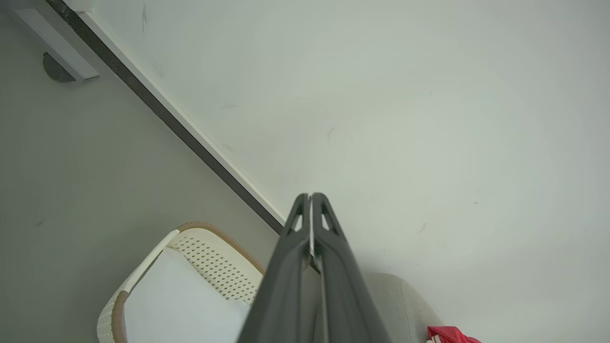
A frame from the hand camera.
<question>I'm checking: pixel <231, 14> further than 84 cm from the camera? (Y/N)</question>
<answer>N.</answer>
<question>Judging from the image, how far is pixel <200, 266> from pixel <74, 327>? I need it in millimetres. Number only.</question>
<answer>218</answer>
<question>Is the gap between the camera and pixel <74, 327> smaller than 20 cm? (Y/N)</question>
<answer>N.</answer>
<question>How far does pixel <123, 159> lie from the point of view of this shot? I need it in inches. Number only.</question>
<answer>20.2</answer>
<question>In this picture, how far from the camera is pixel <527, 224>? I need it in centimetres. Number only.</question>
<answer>66.1</answer>
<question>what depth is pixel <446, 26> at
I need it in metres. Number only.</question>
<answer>0.445</answer>
